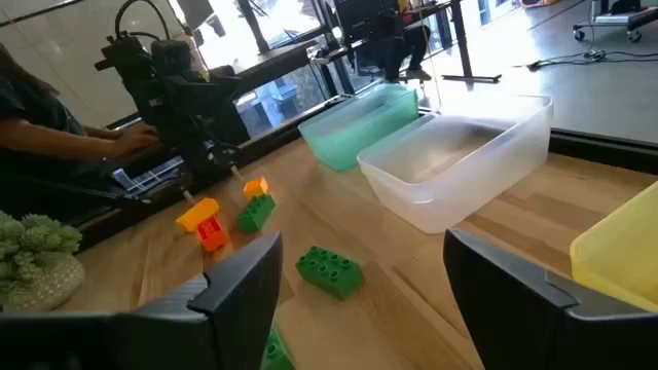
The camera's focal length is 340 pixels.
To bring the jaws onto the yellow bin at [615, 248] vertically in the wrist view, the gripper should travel 4.8 centimeters down.
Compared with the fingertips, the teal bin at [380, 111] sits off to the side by 6.0 centimeters right.
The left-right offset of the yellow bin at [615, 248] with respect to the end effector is 15.5 centimeters right.
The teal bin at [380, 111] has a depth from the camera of 52.8 centimeters.
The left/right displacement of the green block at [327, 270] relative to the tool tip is 1.8 centimeters left.
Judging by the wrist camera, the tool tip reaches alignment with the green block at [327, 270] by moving down.
